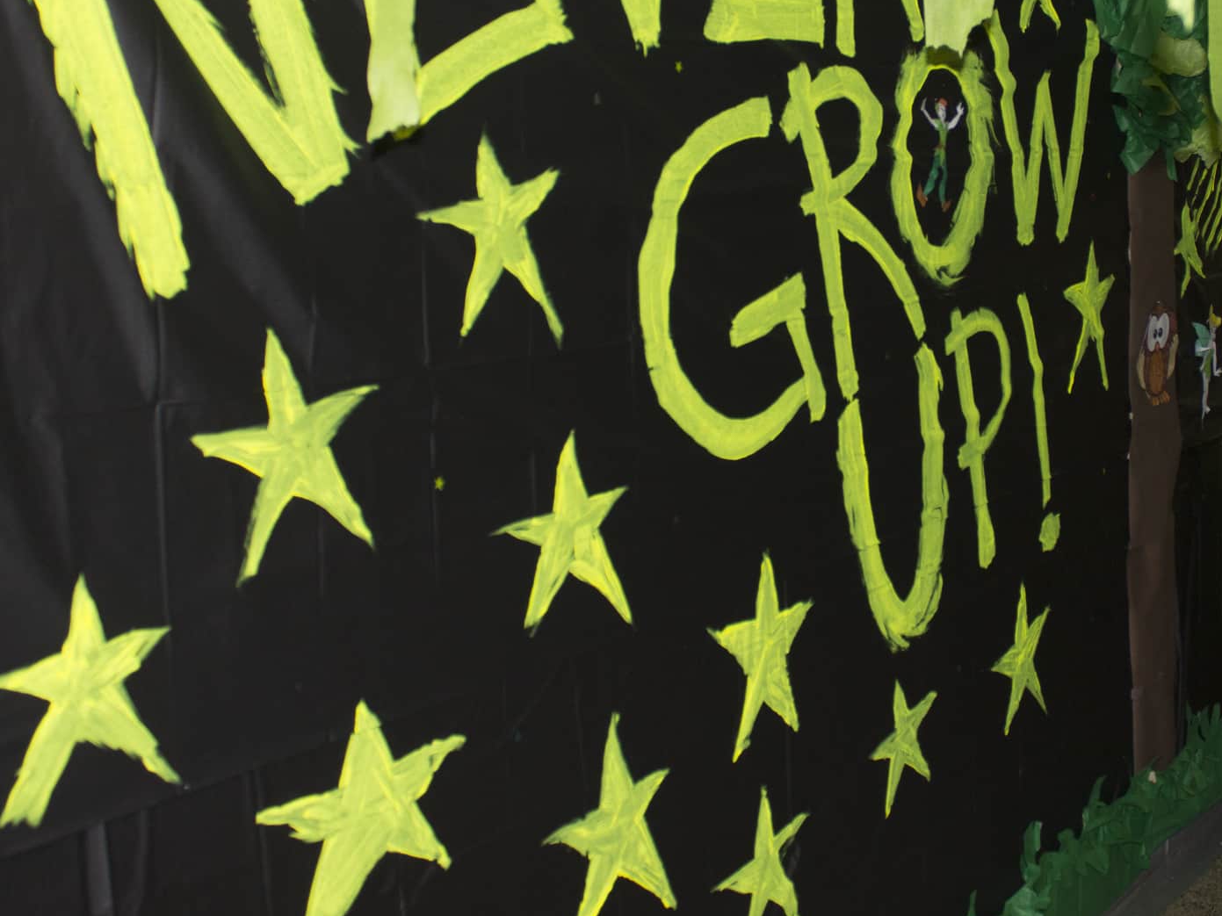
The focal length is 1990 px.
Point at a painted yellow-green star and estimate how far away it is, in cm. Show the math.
Pixel: (80, 707)
Endpoints: (27, 825), (99, 610)
Size in pixels = √((99 - 27)² + (825 - 610)²) = 227 px
Physical size ≈ 21.4 cm
Depth = focal length · physical size / size in pixels = 1990 · 21.4 / 227 = 187.6 cm
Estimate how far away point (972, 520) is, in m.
2.95
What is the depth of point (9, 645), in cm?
182.8
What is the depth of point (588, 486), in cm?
229.9
